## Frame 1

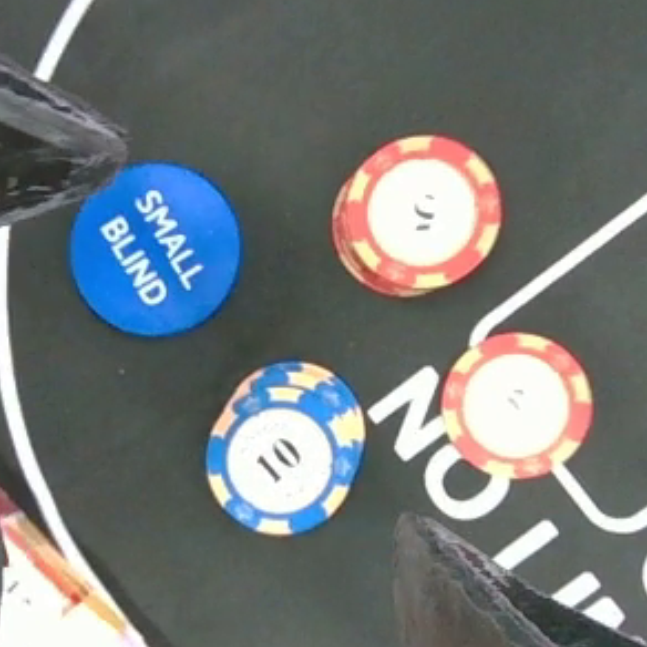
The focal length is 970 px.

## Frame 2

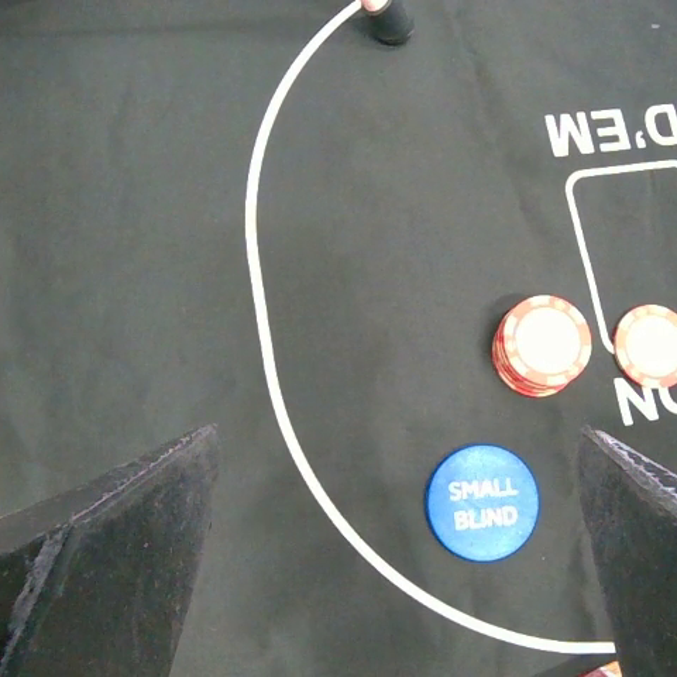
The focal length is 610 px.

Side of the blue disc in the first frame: left.
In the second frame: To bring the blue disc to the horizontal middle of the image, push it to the left.
